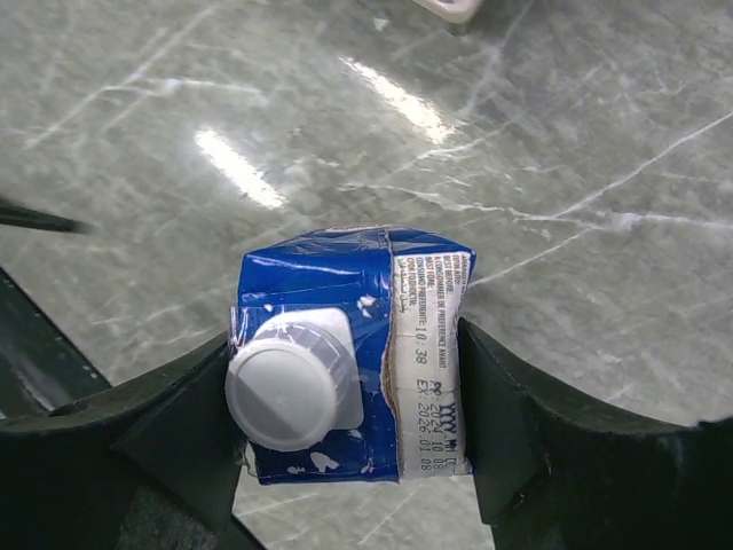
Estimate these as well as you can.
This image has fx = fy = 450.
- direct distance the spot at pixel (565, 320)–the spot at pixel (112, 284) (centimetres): 40.6
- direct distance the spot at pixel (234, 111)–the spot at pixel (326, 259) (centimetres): 30.4
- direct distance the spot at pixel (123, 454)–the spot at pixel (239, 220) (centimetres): 33.9
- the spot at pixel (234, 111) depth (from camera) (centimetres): 37.6
